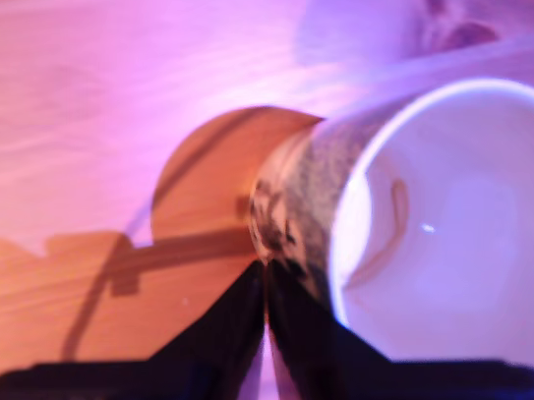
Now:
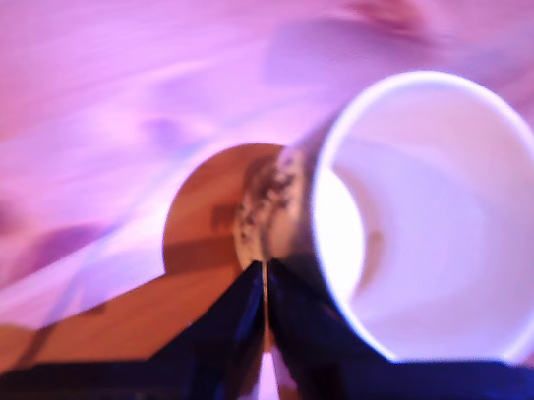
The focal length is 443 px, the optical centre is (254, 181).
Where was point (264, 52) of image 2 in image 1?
out of view
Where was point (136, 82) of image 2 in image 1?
out of view
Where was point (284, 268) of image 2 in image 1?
on the gripper
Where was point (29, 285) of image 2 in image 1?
[437, 64]
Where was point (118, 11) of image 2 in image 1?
out of view
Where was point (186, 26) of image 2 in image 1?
out of view
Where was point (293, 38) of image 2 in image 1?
out of view
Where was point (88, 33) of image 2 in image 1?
out of view
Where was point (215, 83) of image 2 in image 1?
out of view
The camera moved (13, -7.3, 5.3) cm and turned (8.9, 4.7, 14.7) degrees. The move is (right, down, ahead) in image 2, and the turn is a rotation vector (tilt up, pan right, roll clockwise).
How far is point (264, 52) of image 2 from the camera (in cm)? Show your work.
In image 1: out of view, so can't triangulate
Depth by eye ≈ 20.4 cm
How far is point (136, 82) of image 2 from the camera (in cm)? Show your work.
In image 1: out of view, so can't triangulate
Depth by eye ≈ 18.1 cm
